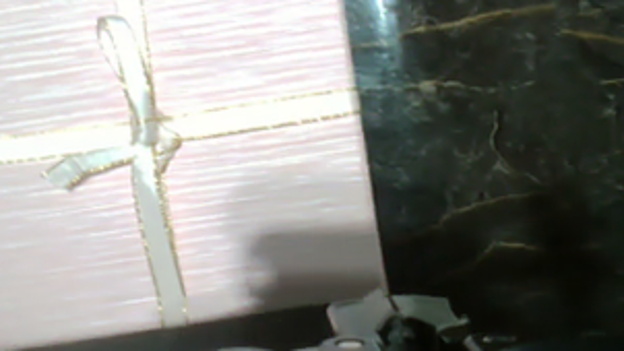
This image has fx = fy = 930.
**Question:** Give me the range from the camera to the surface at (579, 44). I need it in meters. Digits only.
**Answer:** 0.417

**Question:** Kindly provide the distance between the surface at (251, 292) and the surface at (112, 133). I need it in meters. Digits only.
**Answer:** 0.092

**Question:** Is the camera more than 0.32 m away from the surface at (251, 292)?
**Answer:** yes

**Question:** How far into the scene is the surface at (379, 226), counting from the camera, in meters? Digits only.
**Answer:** 0.418

